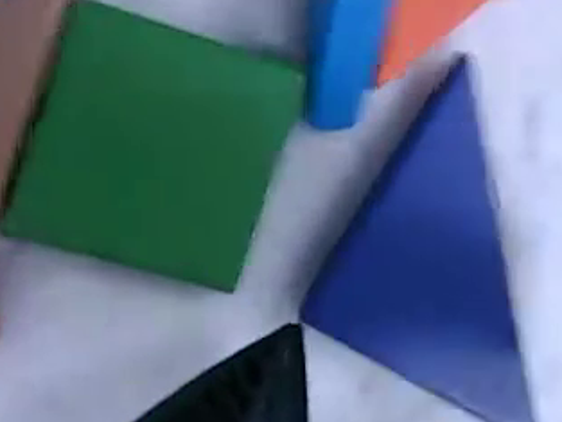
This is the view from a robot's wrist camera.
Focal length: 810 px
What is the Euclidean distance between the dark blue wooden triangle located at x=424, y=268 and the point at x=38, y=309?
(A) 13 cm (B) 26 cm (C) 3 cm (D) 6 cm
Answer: D
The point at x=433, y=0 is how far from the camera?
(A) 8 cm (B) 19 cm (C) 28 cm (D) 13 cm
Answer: D
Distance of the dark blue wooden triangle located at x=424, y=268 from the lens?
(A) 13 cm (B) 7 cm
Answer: A
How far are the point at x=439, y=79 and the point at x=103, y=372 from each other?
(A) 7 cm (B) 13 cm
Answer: A
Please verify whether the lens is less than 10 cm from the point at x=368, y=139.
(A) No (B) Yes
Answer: A
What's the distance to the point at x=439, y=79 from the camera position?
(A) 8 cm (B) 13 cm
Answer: B
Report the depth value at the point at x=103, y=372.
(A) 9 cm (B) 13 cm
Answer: B
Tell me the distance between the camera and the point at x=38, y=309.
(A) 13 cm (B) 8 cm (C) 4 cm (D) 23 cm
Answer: A
